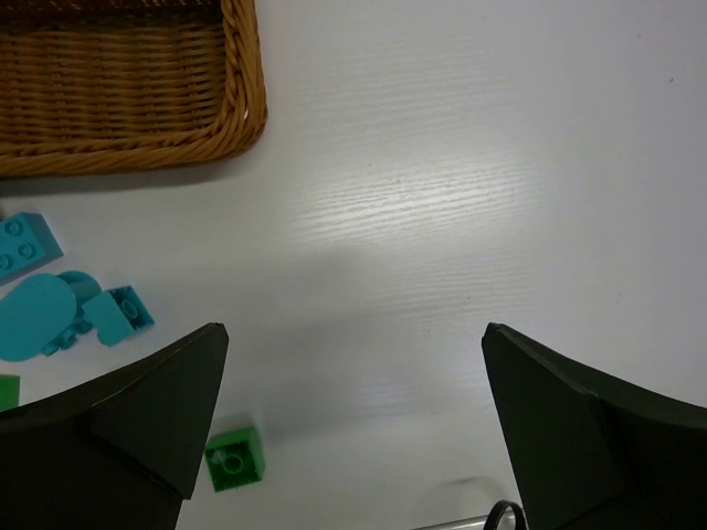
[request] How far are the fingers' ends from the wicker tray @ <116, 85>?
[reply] The gap is 24.9 cm.
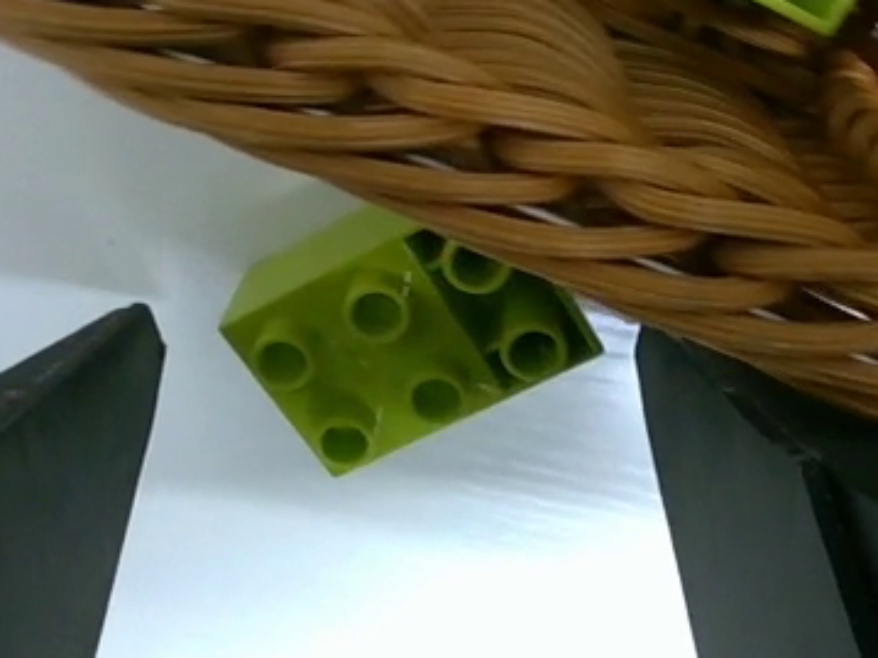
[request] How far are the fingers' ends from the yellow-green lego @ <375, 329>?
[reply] The gap is 1.3 cm.
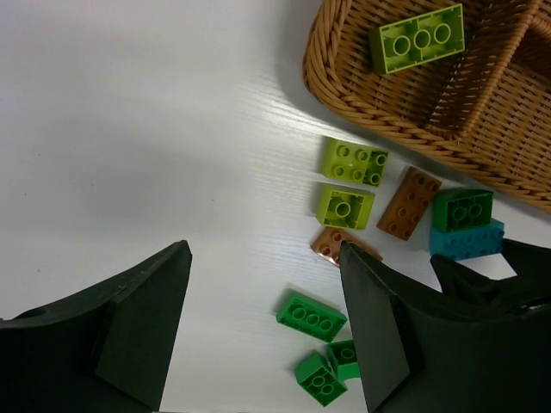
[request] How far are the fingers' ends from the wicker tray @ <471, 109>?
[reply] The gap is 18.5 cm.
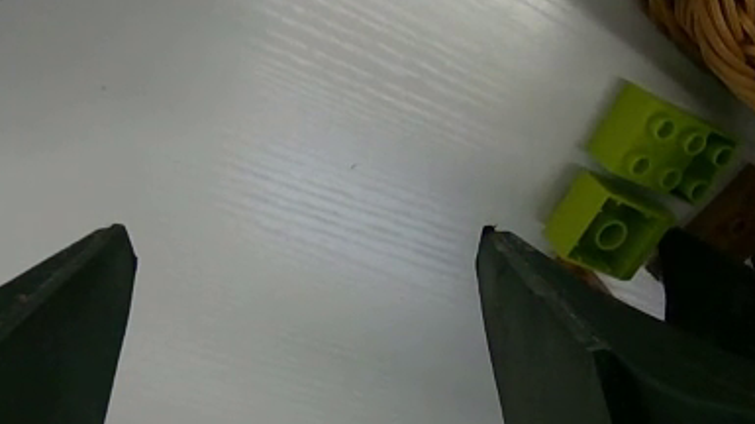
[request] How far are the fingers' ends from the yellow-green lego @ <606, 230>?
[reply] The gap is 19.3 cm.
